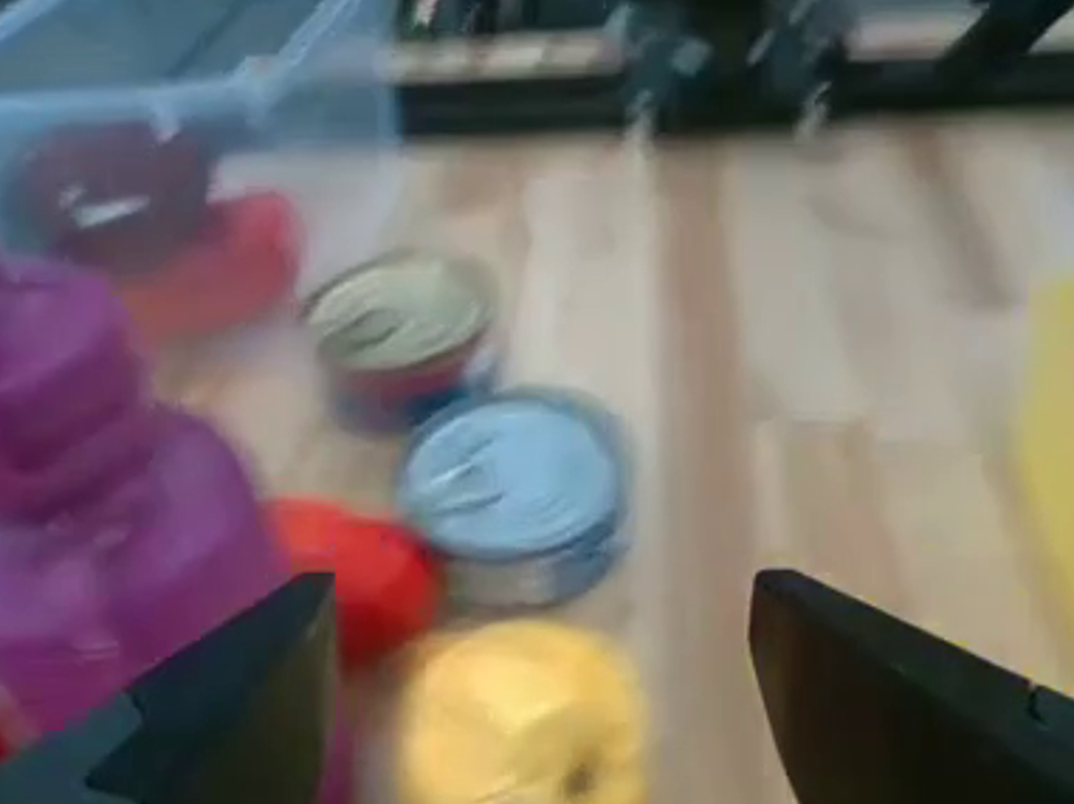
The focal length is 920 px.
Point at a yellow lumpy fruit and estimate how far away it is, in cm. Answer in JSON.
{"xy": [522, 706], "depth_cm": 22.3}
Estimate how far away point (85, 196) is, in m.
0.384
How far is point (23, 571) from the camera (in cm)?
17.7
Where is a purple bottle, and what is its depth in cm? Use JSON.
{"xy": [97, 554], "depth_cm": 17.7}
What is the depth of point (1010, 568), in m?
0.314
